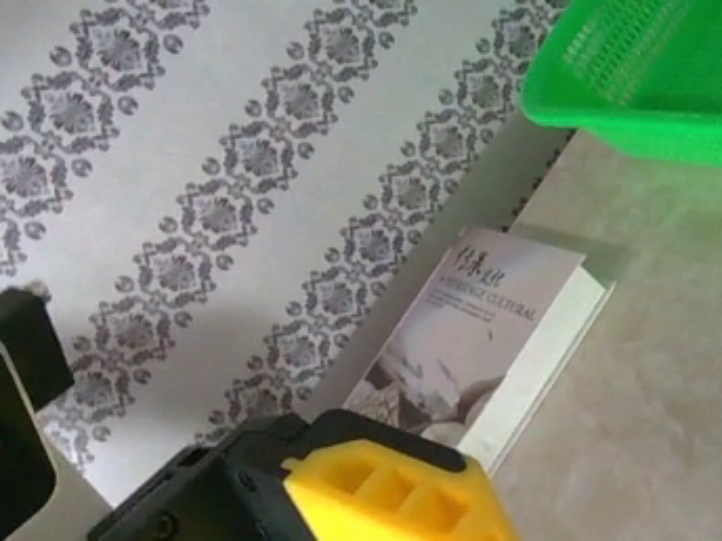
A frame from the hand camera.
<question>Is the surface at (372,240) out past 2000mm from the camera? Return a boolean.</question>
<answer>False</answer>
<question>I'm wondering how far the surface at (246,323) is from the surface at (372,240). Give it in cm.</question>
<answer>13.7cm.</answer>
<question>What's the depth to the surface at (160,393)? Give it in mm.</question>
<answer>728mm.</answer>
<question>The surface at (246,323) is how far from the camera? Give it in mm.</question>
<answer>743mm.</answer>
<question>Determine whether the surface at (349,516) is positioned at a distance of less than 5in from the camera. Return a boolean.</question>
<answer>False</answer>
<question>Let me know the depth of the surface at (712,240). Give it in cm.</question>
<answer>53.8cm.</answer>
